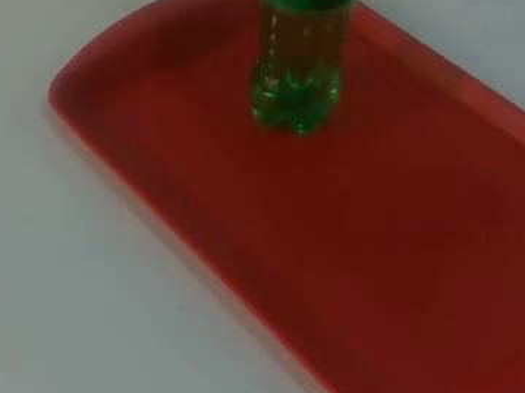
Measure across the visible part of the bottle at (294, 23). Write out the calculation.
Actual size ≈ 5.2 cm
Opposite edges: (262, 19), (346, 31)
Apparent size = √((346 − 262)² + (31 − 19)²) = 85 px
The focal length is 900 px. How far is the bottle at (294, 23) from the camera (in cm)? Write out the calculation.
Depth = focal length × actual size ÷ apparent size = 900 × 5.2 ÷ 85 = 55.1 cm
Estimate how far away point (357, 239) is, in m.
0.54
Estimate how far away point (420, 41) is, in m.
0.65
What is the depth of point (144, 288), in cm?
51.5
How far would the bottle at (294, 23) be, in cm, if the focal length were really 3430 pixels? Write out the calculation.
Depth = focal length × actual size ÷ apparent size = 3430 × 5.2 ÷ 85 = 209.8 cm
